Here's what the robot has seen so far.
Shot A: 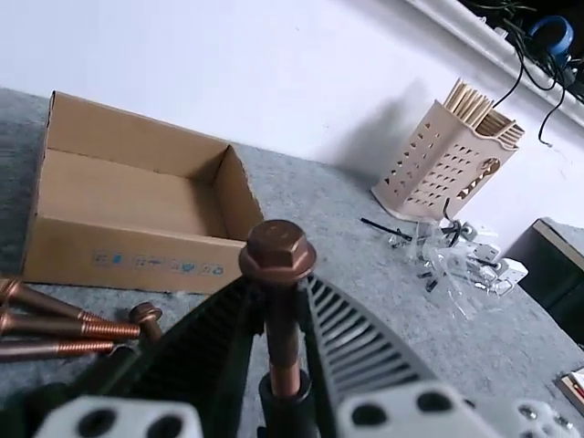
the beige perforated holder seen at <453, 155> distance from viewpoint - 54.0 cm
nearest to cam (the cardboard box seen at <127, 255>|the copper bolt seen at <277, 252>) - The copper bolt
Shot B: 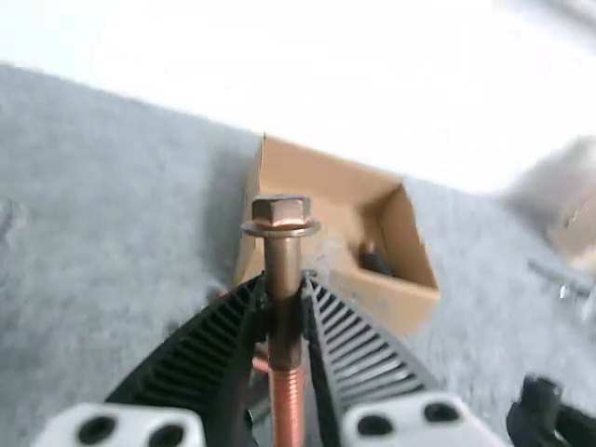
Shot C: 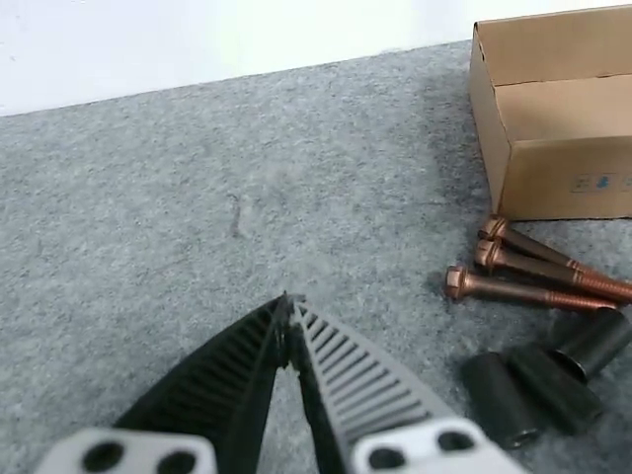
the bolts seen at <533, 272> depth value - 21.6 cm
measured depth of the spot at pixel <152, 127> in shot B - 42.4 cm
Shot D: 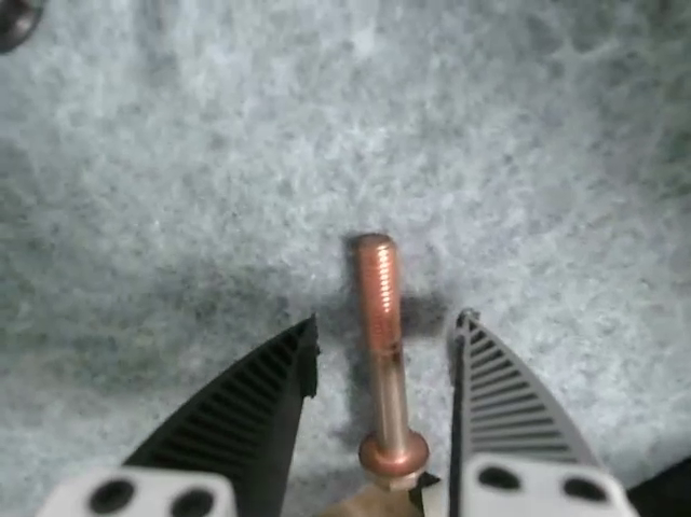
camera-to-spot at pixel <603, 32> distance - 9.9 cm
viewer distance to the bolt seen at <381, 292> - 11.8 cm
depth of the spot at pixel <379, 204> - 11.7 cm
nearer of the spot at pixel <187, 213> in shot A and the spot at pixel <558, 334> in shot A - The spot at pixel <187, 213> in shot A
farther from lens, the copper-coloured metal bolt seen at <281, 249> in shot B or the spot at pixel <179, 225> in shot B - The spot at pixel <179, 225> in shot B
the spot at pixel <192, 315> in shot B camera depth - 28.9 cm
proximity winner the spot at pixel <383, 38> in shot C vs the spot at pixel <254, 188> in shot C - The spot at pixel <254, 188> in shot C
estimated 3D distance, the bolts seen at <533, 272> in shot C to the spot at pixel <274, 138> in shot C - 21.6 cm
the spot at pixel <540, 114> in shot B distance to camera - 52.1 cm
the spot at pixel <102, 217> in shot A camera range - 30.2 cm
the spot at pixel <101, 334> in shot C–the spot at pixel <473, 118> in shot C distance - 28.3 cm
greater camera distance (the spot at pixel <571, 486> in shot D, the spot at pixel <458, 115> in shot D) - The spot at pixel <458, 115> in shot D
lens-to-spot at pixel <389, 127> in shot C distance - 33.5 cm
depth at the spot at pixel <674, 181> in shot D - 11.2 cm
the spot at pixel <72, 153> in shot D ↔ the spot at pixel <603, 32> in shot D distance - 12.0 cm
